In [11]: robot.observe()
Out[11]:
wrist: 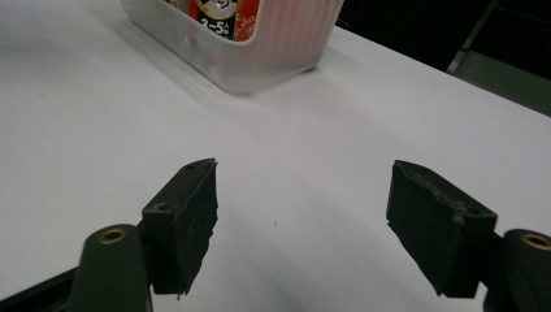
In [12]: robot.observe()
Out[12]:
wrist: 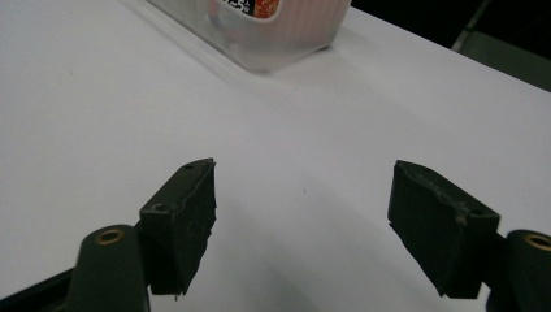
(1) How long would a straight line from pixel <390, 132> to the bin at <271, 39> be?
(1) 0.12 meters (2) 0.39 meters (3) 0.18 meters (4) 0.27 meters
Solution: (1) 0.12 meters
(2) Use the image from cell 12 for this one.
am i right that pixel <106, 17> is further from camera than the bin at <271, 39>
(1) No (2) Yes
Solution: (2) Yes
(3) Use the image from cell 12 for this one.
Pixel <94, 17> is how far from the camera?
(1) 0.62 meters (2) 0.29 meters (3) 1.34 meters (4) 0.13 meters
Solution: (2) 0.29 meters
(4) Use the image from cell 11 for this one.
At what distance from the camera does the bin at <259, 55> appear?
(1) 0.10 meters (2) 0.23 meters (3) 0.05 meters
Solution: (2) 0.23 meters
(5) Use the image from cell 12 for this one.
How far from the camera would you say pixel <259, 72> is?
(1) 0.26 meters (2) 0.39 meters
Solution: (1) 0.26 meters
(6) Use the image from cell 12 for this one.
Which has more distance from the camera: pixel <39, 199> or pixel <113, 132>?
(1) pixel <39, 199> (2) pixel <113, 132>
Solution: (2) pixel <113, 132>
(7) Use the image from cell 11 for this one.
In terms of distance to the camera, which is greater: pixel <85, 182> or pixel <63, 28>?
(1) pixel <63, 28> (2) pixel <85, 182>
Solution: (1) pixel <63, 28>
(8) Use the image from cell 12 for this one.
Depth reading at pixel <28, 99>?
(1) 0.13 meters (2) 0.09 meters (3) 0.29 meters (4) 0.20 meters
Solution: (4) 0.20 meters
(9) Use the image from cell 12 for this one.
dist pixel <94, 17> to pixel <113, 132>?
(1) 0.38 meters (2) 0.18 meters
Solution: (2) 0.18 meters
